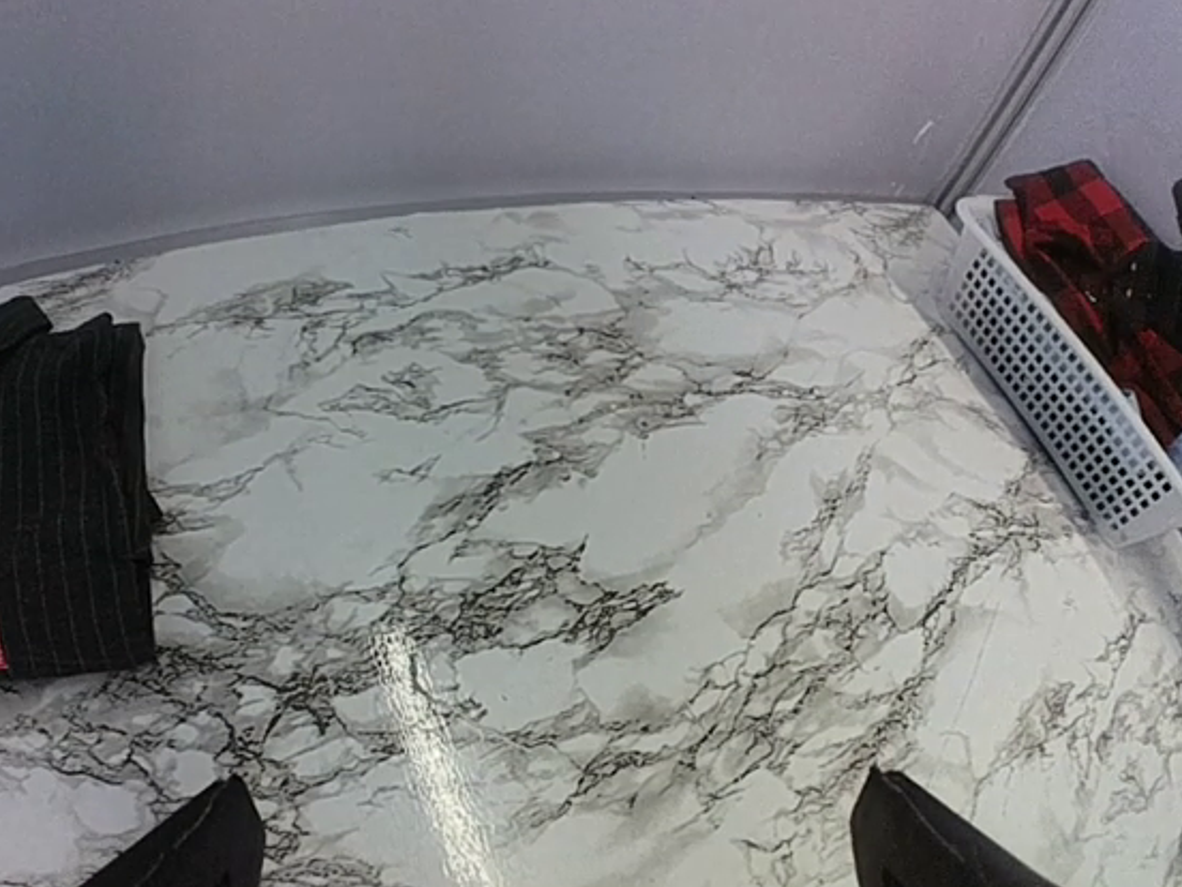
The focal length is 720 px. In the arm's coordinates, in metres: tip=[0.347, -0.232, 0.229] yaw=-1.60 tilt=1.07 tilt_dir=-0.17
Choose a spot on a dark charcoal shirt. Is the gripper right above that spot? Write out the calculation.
Dark charcoal shirt: at (7, 513)
Where the gripper would land: (437, 876)
Error right in the picture ≈ -0.222 m
Error up in the picture ≈ 0.131 m
Picture right, in the arm's axes = (cos(yaw), sin(yaw)) = (cos(-1.60), sin(-1.60)) = (-0.029, -1.000)
Picture up, in the arm's axes = (-sin(yaw), cos(yaw)) = (1.000, -0.029)
Move = error right * picture right + error up * picture up = -0.222 * (-0.029, -1.000) + 0.131 * (1.000, -0.029) = (0.137, 0.218) m
Goal = tip + move = (0.347, -0.232) + (0.137, 0.218) = (0.484, -0.014) m
Length of the move = sqrt(0.137^2 + 0.218^2) = 0.257 m
Lined up (within 0.02 m)? 0.257 >= 0.02, so no
